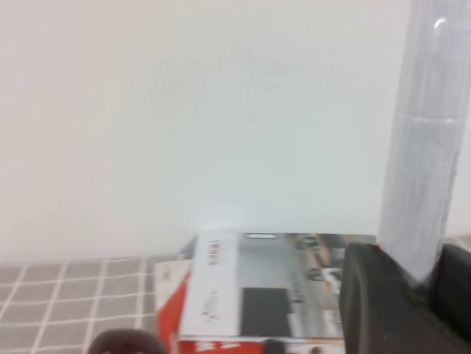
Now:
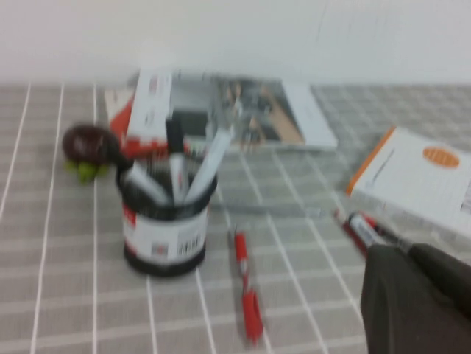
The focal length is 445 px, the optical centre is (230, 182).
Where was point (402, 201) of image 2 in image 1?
out of view
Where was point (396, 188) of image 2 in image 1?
out of view
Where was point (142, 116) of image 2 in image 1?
[200, 304]
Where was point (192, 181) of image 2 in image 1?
out of view
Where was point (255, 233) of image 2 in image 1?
out of view
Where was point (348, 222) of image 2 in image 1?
out of view
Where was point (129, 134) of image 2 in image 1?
[182, 333]
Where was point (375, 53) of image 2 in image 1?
out of view
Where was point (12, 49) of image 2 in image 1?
[46, 222]
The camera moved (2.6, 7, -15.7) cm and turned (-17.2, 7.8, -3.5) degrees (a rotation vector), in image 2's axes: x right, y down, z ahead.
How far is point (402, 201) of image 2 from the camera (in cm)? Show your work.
Same point in image 1: out of view, so can't triangulate
Estimated depth ≈ 54.8 cm
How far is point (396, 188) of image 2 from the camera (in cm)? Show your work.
Same point in image 1: out of view, so can't triangulate
Estimated depth ≈ 56.7 cm
